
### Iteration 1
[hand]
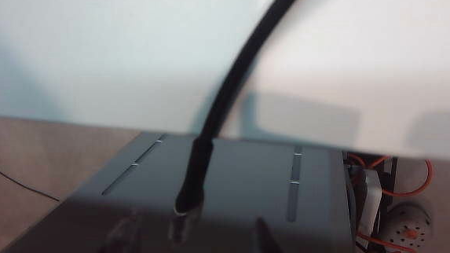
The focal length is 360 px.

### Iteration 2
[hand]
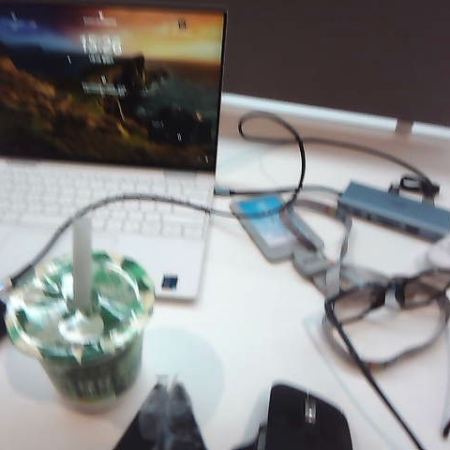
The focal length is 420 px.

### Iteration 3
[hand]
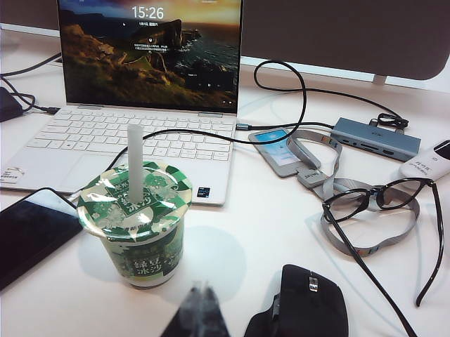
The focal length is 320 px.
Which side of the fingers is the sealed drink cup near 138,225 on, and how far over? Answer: Left 6.1 cm.
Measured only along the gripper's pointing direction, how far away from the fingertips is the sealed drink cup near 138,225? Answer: Roughly 11.6 cm.
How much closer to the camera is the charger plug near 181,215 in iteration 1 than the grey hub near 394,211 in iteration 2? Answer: 36.8 cm.
